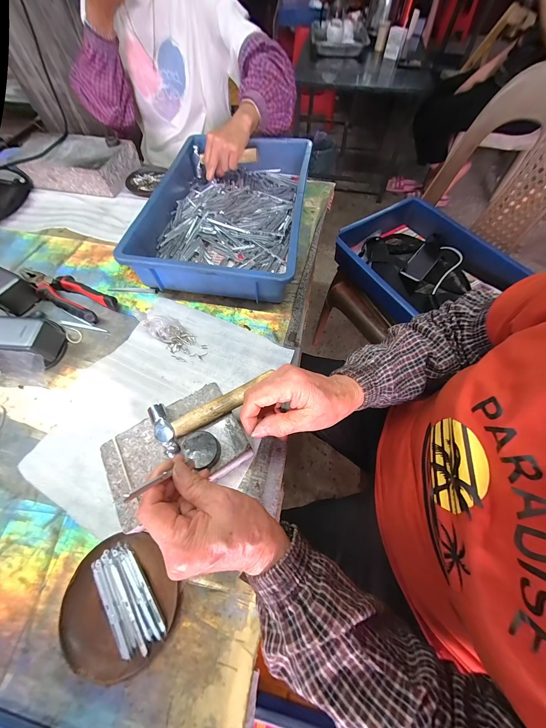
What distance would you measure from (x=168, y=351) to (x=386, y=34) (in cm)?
207.2

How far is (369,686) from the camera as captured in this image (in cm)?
18.4

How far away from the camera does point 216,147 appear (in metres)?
0.549

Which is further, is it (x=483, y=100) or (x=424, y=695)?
(x=483, y=100)

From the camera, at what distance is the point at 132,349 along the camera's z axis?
16.03 inches

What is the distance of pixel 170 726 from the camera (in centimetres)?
23.7

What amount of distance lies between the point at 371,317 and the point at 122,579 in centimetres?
66.9

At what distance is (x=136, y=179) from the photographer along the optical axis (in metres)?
0.628

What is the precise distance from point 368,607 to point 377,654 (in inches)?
1.00

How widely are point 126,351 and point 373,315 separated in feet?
1.860

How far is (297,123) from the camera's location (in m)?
1.569

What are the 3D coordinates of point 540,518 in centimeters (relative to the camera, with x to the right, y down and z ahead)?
(18.2, 10.5, 17.3)

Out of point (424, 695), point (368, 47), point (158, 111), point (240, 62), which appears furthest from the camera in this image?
point (368, 47)

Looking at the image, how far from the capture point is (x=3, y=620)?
27.0 centimetres

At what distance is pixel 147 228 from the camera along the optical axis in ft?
1.497

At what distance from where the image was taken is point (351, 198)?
1763mm

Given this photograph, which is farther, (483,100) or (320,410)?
(483,100)

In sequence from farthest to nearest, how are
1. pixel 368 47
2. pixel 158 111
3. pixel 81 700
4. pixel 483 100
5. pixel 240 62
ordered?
pixel 368 47 > pixel 483 100 > pixel 158 111 > pixel 240 62 > pixel 81 700

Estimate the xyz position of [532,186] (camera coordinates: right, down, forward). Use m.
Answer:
(0.573, -0.391, 0.552)

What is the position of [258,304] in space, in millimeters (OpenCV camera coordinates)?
(-27, -107, 454)

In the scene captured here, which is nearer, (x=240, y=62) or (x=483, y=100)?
(x=240, y=62)

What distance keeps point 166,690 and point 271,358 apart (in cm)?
37.1

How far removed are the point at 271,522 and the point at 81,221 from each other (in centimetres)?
68.7
